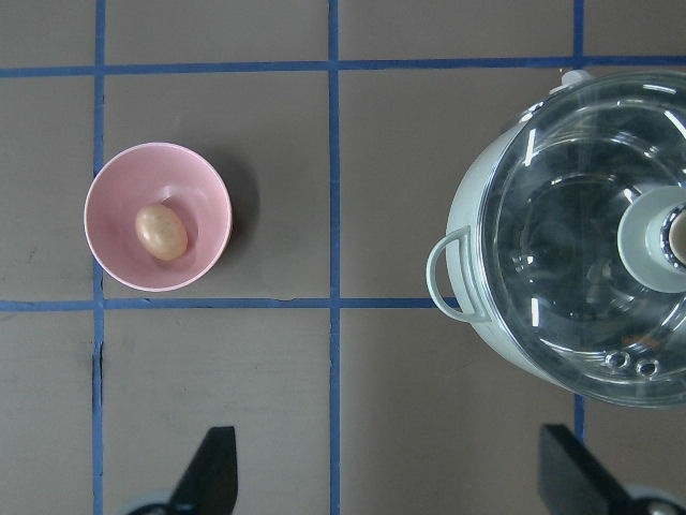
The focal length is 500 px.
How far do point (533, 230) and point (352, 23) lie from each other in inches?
10.74

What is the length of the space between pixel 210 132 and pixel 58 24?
0.649 feet

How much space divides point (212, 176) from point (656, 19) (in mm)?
462

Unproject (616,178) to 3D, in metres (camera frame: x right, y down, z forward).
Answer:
(0.239, -0.069, 0.440)

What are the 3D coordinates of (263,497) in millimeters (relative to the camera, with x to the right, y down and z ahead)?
(-85, 241, 497)

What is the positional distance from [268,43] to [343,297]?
0.882ft

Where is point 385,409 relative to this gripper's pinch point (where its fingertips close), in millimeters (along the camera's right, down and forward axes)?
(26, 94, 334)

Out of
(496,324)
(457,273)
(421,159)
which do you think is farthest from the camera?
(421,159)

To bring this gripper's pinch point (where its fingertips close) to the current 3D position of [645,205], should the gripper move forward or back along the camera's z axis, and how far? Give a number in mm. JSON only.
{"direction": "forward", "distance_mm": 160}

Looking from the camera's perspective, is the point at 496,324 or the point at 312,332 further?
the point at 312,332

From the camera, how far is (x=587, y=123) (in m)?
0.397

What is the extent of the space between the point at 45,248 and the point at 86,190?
73 mm

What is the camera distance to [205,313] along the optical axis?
502mm

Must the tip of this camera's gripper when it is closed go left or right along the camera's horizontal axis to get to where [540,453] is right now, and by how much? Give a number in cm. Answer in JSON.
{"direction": "right", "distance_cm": 4.5}

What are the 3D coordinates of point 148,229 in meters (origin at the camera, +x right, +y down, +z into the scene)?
(-0.187, -0.026, 0.466)

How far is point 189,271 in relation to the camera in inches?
18.88

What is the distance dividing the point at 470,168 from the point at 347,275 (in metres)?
0.156

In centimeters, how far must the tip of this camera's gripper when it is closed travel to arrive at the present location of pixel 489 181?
24.8

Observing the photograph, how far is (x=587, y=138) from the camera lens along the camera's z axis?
41.6 centimetres

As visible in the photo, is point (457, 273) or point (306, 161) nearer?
point (457, 273)

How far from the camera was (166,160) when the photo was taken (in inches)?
18.34

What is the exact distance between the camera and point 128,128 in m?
0.508

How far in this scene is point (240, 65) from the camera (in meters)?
0.504

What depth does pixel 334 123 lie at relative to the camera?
19.68 inches

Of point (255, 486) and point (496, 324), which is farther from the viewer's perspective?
point (255, 486)

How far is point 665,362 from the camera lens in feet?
1.269

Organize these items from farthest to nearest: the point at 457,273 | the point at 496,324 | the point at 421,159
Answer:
the point at 421,159 > the point at 457,273 > the point at 496,324
